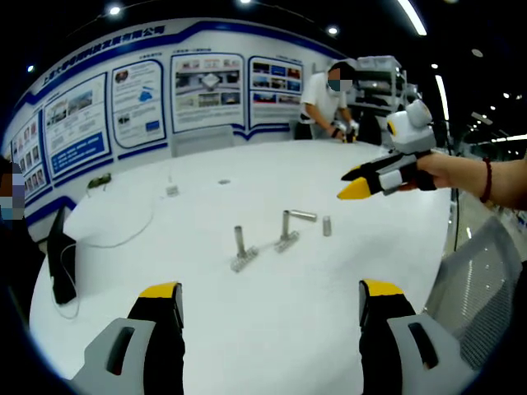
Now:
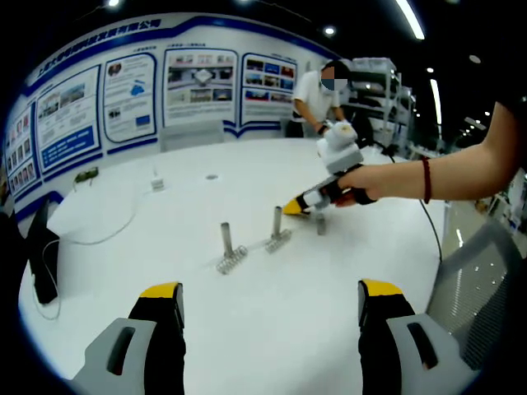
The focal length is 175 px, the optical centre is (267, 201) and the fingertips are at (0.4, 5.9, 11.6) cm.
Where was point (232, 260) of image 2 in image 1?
[245, 260]
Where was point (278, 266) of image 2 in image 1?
[287, 265]
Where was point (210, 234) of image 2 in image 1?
[223, 236]
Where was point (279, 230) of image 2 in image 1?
[288, 231]
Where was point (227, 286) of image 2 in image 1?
[238, 285]
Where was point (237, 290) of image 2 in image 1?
[249, 287]
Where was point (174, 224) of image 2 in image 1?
[190, 227]
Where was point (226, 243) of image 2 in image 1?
[239, 245]
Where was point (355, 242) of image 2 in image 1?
[360, 242]
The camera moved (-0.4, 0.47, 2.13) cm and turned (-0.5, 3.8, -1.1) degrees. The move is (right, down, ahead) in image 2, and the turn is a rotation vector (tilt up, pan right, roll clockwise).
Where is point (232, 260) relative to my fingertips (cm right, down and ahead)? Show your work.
Same point in image 1: (245, 260)
Lens distortion: small
Without the rotation = (245, 260) rotated by (0.5, -3.8, 1.1) degrees = (232, 258)
Parallax in y = 258 − 260 = -2 px, too small to triangulate
Estimated depth ≈ 23.9 cm
Right of the camera ≈ -5.0 cm
Down from the camera ≈ 8.5 cm
Offset = (right, down, depth) − fingertips = (-5.0, 8.5, 23.9) − (0.4, 5.9, 11.6) = (-5.4, 2.6, 12.3) cm
Between the fingers? no
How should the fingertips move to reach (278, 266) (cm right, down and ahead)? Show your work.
Same point in image 1: (287, 265)
Lens distortion: small
Without the rotation = (287, 265) rotated by (0.5, -3.8, 1.1) degrees = (274, 263)
Parallax in x = 274 − 278 = -4 px, too small to triangulate
Estimated depth ≈ 23.7 cm
Right of the camera ≈ 1.6 cm
Down from the camera ≈ 9.2 cm
Offset = (right, down, depth) − fingertips = (1.6, 9.2, 23.7) − (0.4, 5.9, 11.6) = (1.2, 3.3, 12.1) cm
Between the fingers? no
